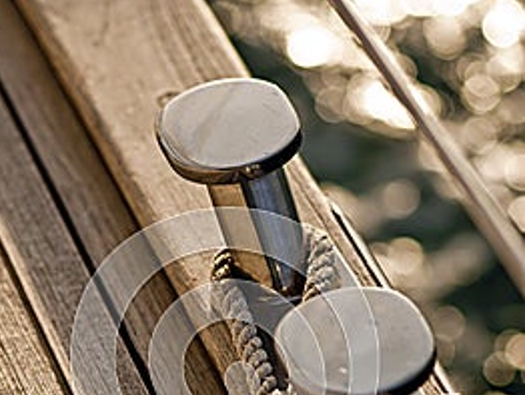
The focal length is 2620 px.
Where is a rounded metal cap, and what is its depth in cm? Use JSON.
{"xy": [355, 347], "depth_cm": 130.2}
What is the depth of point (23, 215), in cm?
157.9
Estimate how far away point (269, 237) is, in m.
1.424
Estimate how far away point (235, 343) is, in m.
1.427
